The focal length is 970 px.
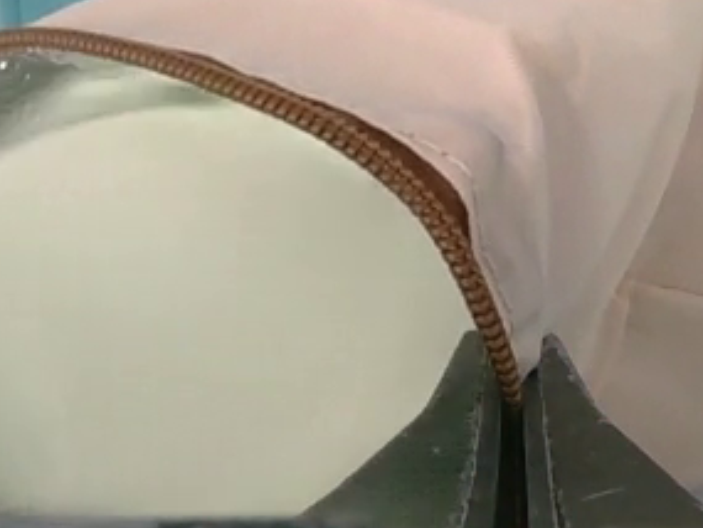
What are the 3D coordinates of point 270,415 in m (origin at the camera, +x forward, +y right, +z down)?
(0.174, -0.013, 0.026)

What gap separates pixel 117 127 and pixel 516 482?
101mm

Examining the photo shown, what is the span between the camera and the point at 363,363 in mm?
166

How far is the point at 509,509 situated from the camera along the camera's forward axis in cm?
10.4

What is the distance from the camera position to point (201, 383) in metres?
0.178

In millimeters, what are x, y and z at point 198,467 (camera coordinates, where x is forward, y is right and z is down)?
(179, -26, 36)

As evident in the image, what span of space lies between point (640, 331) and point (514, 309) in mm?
98

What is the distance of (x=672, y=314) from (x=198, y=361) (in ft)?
0.347

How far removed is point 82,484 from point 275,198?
67mm

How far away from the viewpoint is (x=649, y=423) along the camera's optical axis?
217mm

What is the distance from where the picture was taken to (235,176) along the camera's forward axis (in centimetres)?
16.8

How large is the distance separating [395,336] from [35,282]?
0.225ft

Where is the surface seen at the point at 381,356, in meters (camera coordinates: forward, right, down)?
(0.165, 0.005, 0.015)

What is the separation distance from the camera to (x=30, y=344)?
0.189 m

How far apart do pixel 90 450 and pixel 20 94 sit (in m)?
0.065

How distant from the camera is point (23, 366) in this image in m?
0.190

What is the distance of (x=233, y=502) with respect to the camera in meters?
0.176

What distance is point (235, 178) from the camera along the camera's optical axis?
168 millimetres
